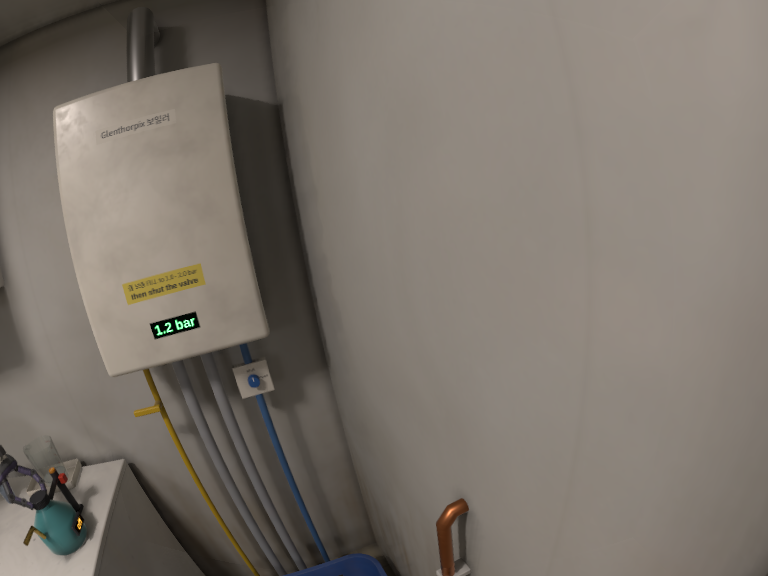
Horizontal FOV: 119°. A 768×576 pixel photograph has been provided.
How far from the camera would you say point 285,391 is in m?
1.145

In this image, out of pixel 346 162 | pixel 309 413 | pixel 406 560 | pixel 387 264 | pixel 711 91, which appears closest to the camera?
pixel 711 91

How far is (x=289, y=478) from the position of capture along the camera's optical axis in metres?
1.083

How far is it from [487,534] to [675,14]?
1.745ft

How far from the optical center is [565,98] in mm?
174

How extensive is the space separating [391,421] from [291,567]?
4.125ft

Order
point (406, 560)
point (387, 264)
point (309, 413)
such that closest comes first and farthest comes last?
1. point (387, 264)
2. point (406, 560)
3. point (309, 413)

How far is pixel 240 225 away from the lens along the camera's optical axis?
2.572 ft

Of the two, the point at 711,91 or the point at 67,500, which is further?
the point at 67,500

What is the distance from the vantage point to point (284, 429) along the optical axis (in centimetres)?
116.6

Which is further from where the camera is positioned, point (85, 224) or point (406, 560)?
point (406, 560)

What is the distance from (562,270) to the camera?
0.708 feet

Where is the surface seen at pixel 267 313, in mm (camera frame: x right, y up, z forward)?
(-353, -77, 1079)

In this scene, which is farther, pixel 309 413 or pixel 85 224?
pixel 309 413

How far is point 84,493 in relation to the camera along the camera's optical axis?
28.82 inches

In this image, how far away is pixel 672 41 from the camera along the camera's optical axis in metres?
0.103

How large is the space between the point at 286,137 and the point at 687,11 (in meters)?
0.998

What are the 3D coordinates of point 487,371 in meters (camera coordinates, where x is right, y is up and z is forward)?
(0.095, -0.077, 0.325)

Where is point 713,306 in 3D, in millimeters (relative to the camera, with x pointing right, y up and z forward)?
(154, -9, 124)

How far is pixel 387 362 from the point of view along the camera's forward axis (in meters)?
0.592

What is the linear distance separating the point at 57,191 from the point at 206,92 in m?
0.575

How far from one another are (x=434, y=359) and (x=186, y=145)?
2.284 feet

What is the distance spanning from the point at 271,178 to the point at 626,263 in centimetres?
100.7
